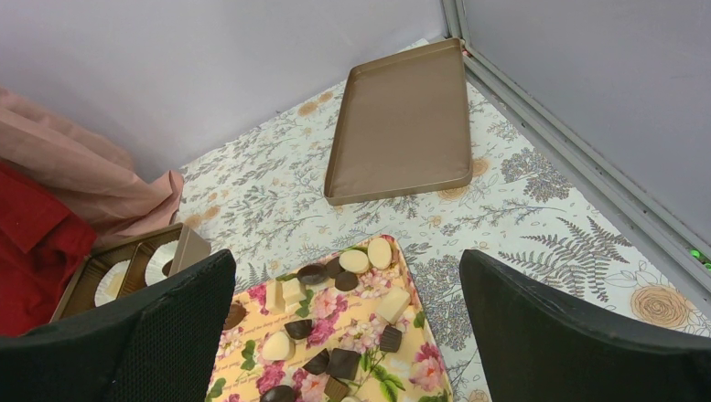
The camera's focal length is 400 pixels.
### Given point column 87, row 104 and point column 372, row 256, return the one farther from the camera.
Between point column 87, row 104 and point column 372, row 256, the more distant from the lens is point column 87, row 104.

### From the camera's point of view, is point column 384, row 123 or point column 567, row 398 farther away?
Of point column 567, row 398 and point column 384, row 123, the one with the larger depth is point column 384, row 123.

### Pick the nearer of point column 694, row 85 and point column 199, row 218.
For point column 694, row 85 versus point column 199, row 218, closer to the camera is point column 694, row 85.

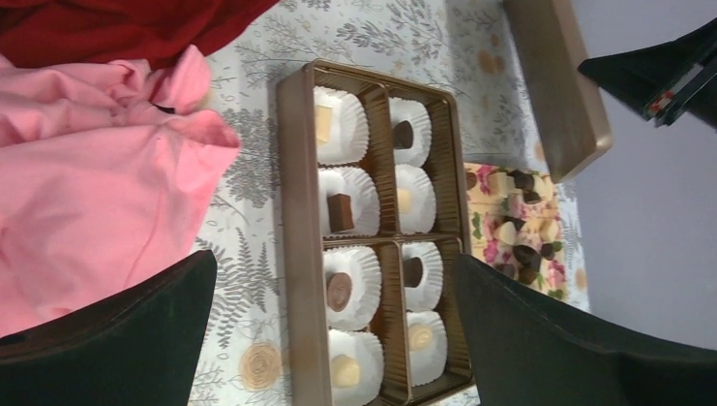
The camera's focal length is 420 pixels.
### Given point column 420, row 67 and point column 433, row 401, return the one farther from the camera.
Between point column 420, row 67 and point column 433, row 401, the more distant from the lens is point column 420, row 67.

### From the camera's point of view, is point column 190, row 217 or point column 239, row 316 farther away?
Of point column 239, row 316 and point column 190, row 217, the one with the larger depth is point column 239, row 316.

### Pick the nearer of point column 587, row 88 and point column 623, row 204.
For point column 587, row 88 versus point column 623, row 204, closer to the camera is point column 587, row 88.

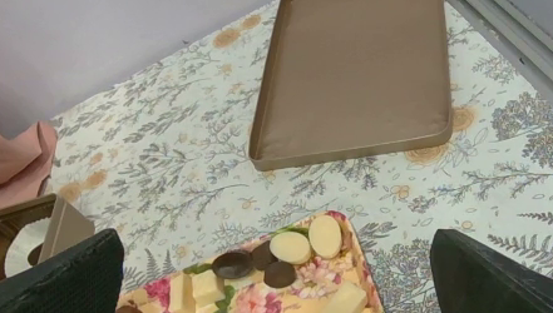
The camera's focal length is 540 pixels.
### Given point column 85, row 94 and point column 399, row 135, return the one farther from the camera.
Between point column 85, row 94 and point column 399, row 135, the more distant from the lens is point column 85, row 94.

### From the camera's point of view, is point column 163, row 99 or point column 534, row 11 farther away?
Of point column 534, row 11 and point column 163, row 99, the one with the larger depth is point column 163, row 99.

### Pick the nearer of point column 342, row 217 and point column 83, row 70.
For point column 342, row 217 versus point column 83, row 70, closer to the camera is point column 342, row 217.

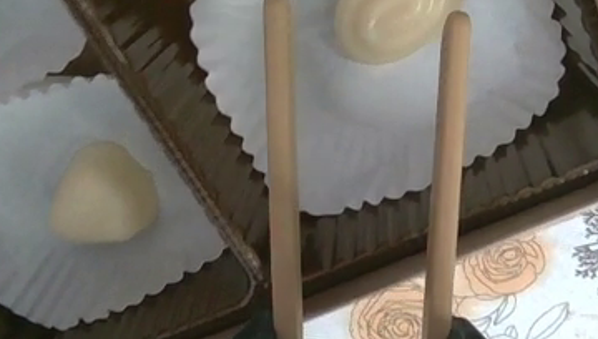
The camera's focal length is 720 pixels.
### From the camera's point of view, is point column 166, row 98 or point column 309, row 150 farther away?
Of point column 309, row 150 and point column 166, row 98, the one with the larger depth is point column 309, row 150.

